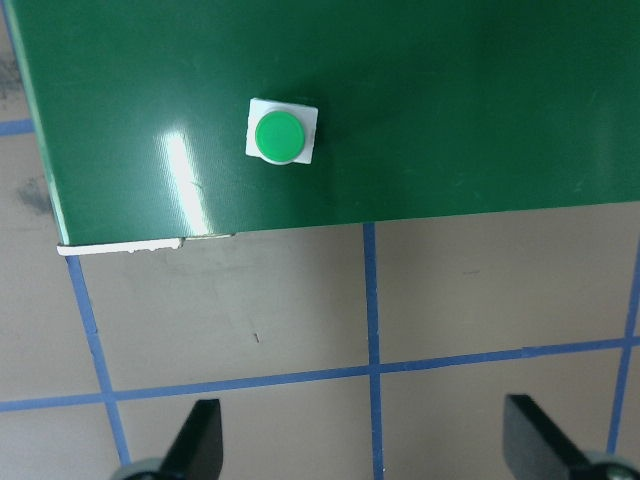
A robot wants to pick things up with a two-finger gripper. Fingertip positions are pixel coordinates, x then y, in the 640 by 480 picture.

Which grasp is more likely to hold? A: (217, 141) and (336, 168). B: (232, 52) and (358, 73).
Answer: A

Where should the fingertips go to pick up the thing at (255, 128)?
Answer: [[230, 123], [331, 138]]

